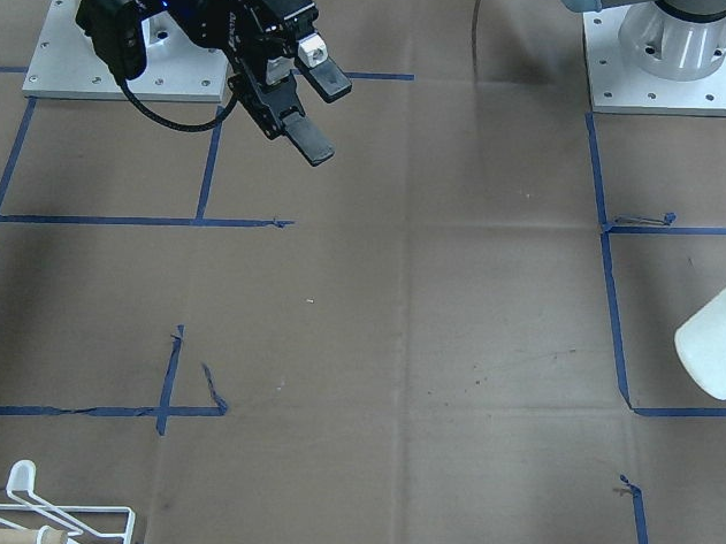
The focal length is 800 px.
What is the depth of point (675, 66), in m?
1.08
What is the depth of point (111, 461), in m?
0.81
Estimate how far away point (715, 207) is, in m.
1.00
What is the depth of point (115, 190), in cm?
97.8
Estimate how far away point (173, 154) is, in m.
1.01
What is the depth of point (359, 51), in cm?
111.4
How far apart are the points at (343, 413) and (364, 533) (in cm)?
12.7
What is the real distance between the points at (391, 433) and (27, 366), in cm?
40.1
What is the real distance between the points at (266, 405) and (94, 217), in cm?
32.6
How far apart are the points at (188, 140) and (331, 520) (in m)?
0.53
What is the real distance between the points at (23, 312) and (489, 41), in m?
0.69
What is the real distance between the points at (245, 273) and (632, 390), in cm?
46.1
